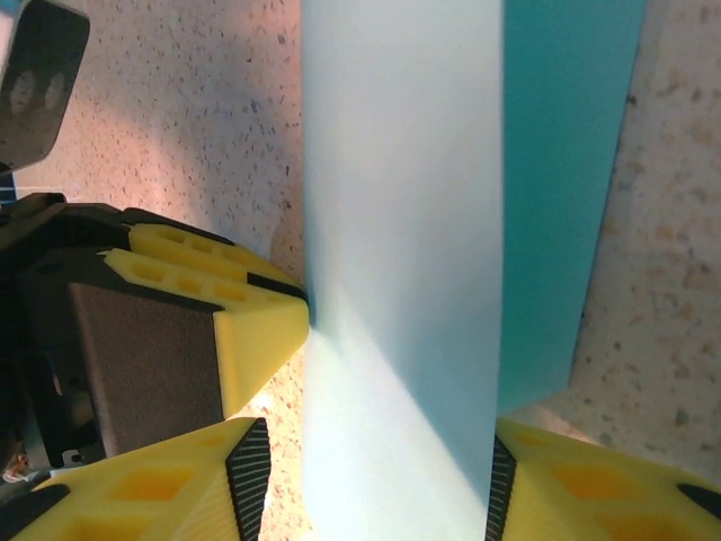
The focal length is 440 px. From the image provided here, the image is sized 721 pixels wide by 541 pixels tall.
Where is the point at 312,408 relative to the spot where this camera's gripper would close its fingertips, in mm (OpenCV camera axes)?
(-20, 15, 69)

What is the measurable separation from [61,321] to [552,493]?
11.5 centimetres

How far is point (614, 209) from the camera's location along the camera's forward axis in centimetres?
8.5

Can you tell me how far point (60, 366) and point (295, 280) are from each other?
7.6 cm

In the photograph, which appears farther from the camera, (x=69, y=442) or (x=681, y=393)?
(x=69, y=442)

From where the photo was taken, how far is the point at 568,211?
0.279 ft

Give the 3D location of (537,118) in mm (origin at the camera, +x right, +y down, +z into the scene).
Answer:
(32, -28, 80)

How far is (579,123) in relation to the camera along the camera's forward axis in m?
0.081

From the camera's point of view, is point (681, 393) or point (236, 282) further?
point (236, 282)

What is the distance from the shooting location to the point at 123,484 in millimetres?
66

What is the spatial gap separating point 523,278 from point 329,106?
73 millimetres

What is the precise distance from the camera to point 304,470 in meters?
0.179

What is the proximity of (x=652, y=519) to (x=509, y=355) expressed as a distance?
40mm

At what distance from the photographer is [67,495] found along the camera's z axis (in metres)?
0.060

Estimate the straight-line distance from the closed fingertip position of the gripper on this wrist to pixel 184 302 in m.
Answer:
0.058

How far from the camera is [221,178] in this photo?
187 millimetres

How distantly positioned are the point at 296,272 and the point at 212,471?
99 mm

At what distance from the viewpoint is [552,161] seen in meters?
0.082

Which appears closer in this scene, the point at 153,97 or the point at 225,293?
the point at 225,293

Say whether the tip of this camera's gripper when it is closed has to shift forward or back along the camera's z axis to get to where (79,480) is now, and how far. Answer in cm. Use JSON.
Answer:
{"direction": "back", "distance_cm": 2.9}

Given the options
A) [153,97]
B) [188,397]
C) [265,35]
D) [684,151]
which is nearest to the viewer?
[684,151]

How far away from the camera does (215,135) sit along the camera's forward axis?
183mm

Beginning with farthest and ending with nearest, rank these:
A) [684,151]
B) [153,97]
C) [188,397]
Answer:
1. [153,97]
2. [188,397]
3. [684,151]

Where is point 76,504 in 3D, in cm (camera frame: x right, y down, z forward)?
(-3.8, 3.1, 5.8)

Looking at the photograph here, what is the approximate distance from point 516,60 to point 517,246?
0.110 ft

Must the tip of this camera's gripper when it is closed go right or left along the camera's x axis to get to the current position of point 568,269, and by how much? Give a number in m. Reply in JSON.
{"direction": "right", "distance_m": 0.040}

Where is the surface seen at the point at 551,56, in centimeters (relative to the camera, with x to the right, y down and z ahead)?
(3.3, -3.9, 7.7)
